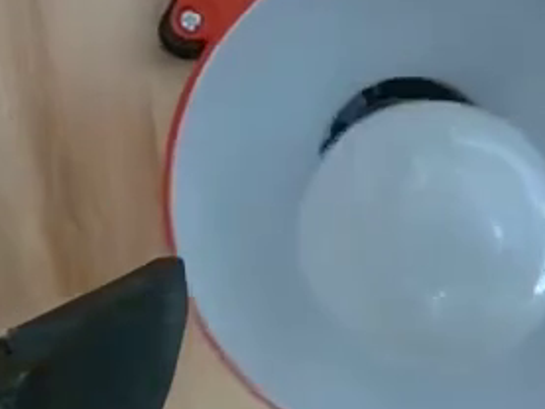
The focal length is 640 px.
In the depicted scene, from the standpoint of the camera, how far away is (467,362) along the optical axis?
152 mm

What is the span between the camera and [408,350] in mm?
153

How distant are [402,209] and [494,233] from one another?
2.3cm

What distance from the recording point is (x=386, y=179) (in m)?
0.15

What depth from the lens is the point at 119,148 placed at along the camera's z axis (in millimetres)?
211

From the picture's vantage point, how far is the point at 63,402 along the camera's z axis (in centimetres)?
7.3

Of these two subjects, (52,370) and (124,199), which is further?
(124,199)

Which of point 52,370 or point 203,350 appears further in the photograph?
point 203,350

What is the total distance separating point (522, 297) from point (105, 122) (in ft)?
0.45

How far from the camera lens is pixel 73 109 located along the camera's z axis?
0.20m

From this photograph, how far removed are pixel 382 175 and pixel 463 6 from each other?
48mm

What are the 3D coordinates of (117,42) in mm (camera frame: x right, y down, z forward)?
(-49, -52, 210)

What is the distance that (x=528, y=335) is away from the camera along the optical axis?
0.15m

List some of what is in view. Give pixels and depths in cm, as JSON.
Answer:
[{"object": "lightbulb", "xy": [437, 227], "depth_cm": 14.5}, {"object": "red lamp shade", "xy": [244, 138], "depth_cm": 15.6}]

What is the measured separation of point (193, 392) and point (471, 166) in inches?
5.15

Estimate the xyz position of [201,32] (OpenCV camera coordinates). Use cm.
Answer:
(-2.2, -5.6, 20.8)

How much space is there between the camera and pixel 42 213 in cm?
19.8

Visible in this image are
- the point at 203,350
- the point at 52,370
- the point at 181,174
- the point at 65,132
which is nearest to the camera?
the point at 52,370
